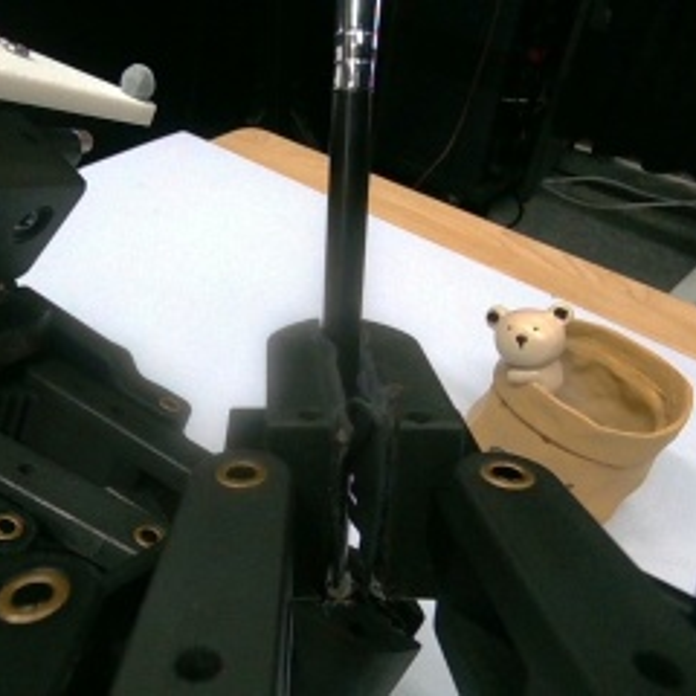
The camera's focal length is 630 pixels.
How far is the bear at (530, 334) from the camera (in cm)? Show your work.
True span ≈ 3.1 cm
Endpoints: (530, 308), (530, 381)
Apparent span = 381 - 308 = 73 px
Distance from the camera = focal length * true span / apparent span = 630 * 3.1 / 73 = 26.8 cm
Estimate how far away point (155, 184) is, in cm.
55.1
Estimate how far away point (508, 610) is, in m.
0.071
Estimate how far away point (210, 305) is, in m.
0.424
